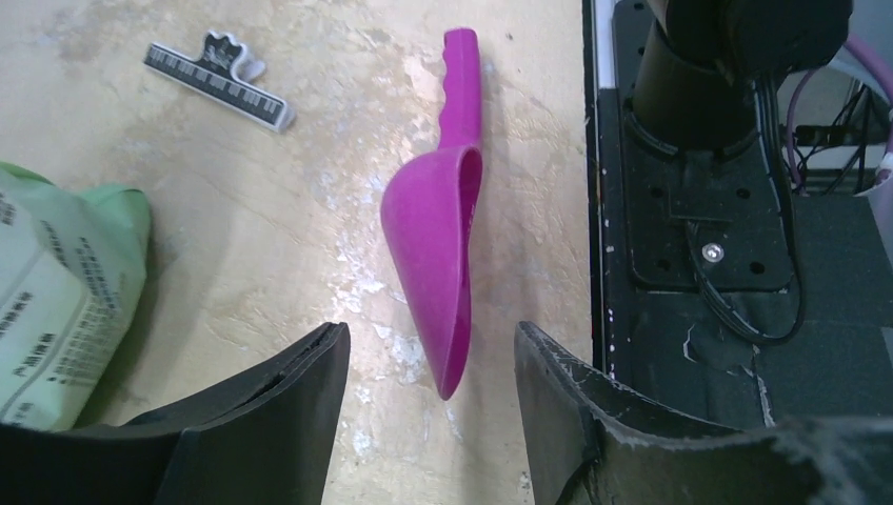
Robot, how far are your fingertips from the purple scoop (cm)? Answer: 6.5
